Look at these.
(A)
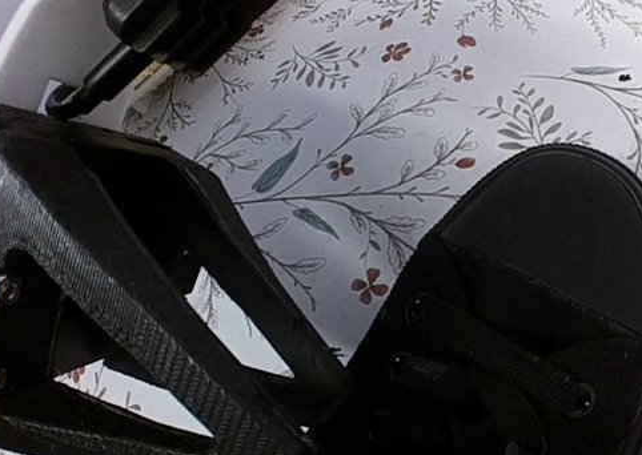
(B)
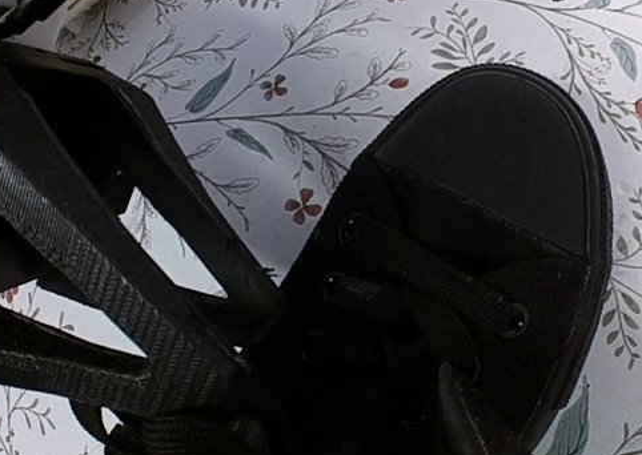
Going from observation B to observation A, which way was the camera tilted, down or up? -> Up
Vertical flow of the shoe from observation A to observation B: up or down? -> Up
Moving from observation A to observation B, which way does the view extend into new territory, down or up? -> Down
